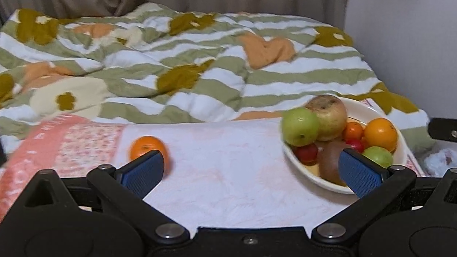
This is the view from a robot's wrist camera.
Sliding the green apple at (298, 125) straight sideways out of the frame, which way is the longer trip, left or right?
left
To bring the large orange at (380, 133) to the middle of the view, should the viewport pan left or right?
right
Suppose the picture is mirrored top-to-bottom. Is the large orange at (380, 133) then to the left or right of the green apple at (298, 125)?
right
